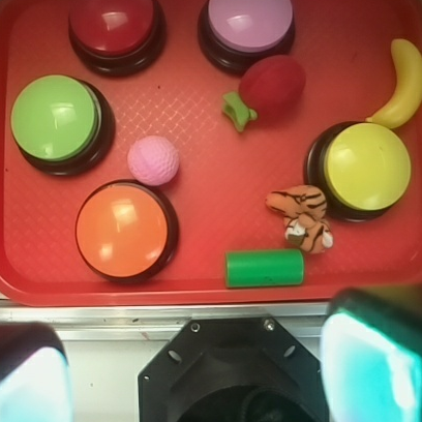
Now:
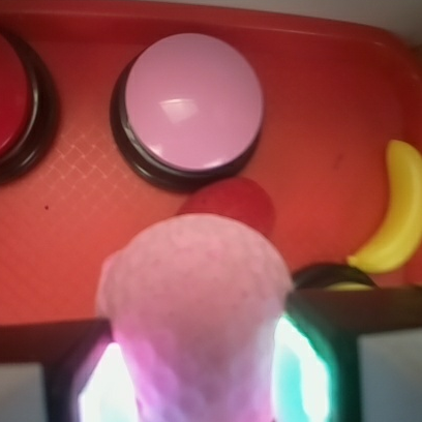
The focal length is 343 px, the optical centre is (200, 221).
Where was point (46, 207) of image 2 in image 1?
[158, 86]
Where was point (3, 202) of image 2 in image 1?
[133, 84]
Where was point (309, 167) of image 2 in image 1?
[332, 61]
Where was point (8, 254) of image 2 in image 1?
[135, 116]
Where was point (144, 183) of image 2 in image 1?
[218, 71]
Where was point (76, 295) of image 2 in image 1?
[175, 141]
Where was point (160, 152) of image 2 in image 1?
[229, 38]
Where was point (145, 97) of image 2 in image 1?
[219, 9]
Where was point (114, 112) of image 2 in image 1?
[200, 26]
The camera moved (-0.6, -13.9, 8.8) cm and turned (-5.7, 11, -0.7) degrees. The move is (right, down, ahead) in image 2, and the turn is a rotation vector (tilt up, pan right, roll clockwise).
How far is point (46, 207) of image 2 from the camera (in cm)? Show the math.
Same point in image 1: (158, 86)
Lens distortion: small
Without the rotation = (158, 86) rotated by (5.7, -11, 0.7) degrees = (87, 37)
Disparity in y = 37 − 207 = -170 px
Pixels from centre = 37 − 221 = -184 px
Depth = (focal length × move down − pixels from centre × move ahead) ÷ disparity = (343 × (-13.9) − (-184) × 8.8) ÷ (-170) = (-4767.7 − (-1619.2)) ÷ (-170) = -3148.5 ÷ (-170) = 18.5 cm
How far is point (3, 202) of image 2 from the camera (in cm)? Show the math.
Same point in image 1: (133, 84)
Lens distortion: too large to triangulate
Estimated depth ≈ 18.0 cm
